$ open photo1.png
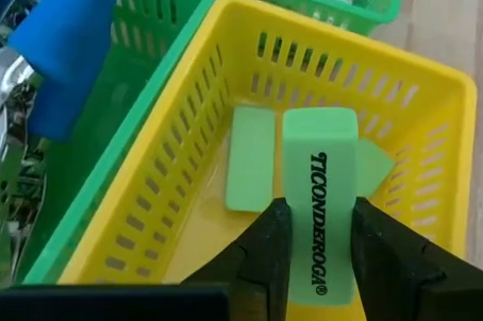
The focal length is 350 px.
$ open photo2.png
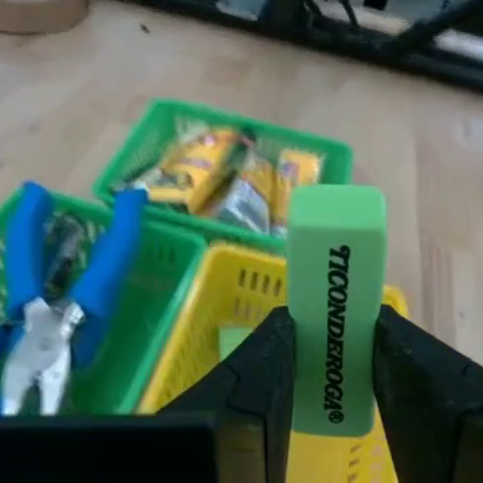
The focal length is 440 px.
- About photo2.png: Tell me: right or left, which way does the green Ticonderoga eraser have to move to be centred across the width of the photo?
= left
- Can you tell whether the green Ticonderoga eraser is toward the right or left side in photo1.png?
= right
